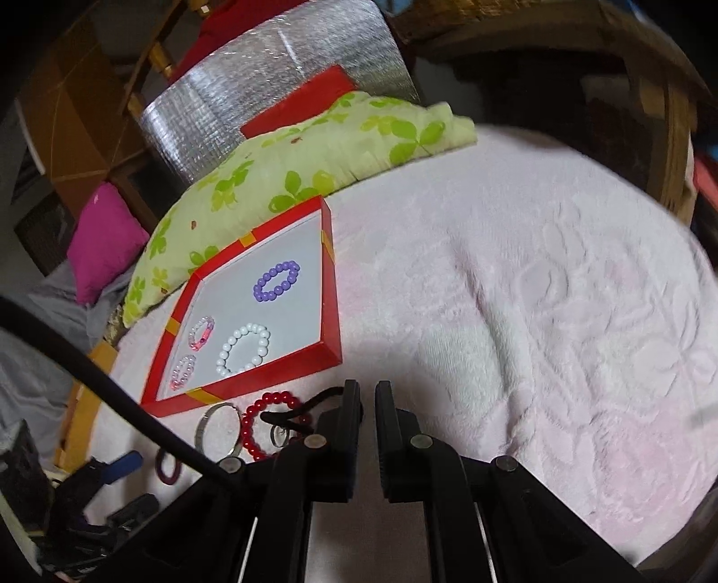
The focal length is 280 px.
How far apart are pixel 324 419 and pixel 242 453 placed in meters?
0.140

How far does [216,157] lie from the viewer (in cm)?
83.9

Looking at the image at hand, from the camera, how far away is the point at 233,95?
0.665m

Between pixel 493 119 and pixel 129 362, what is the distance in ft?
4.363

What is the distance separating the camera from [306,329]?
0.779 ft

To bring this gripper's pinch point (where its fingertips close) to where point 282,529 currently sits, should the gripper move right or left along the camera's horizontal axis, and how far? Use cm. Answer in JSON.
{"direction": "left", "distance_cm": 1.9}

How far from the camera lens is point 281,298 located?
0.926 ft

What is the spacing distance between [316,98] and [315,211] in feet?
2.076

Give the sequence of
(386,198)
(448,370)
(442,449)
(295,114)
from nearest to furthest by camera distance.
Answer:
1. (442,449)
2. (448,370)
3. (386,198)
4. (295,114)

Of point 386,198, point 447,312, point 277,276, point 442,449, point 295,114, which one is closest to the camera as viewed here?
point 442,449

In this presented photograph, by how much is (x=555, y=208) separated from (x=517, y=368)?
19.6 cm

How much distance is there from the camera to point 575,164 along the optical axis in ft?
0.860

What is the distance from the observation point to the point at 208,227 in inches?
17.45

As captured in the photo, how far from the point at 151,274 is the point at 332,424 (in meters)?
0.623

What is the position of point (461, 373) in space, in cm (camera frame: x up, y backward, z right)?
(-3.6, -16.2, 6.0)

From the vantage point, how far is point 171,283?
49.3 cm

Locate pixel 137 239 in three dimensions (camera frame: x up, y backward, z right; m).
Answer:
(0.252, -0.655, -0.743)

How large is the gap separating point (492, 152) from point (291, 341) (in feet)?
1.331

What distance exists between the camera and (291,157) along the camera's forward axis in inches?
15.69

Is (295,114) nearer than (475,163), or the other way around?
(475,163)

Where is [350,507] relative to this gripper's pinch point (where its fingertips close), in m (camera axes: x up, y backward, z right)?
(-0.077, -0.005, -0.009)

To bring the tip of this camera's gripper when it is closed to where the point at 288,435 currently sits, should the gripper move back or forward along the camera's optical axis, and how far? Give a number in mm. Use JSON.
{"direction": "forward", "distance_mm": 49}

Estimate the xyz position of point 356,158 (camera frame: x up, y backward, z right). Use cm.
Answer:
(25.6, -39.6, -1.3)

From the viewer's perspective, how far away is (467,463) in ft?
0.243

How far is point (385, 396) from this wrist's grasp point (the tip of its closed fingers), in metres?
0.024

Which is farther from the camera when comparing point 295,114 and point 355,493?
point 295,114

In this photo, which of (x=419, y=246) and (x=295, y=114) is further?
(x=295, y=114)
